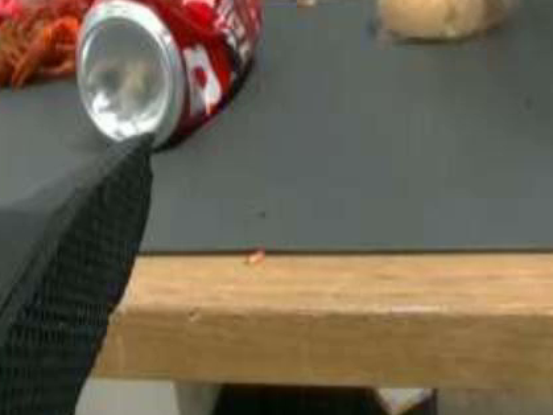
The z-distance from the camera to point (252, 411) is 131.2 cm.
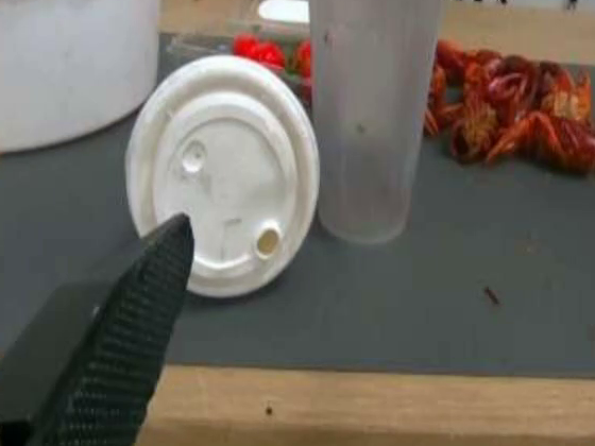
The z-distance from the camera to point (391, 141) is 27.2 cm.
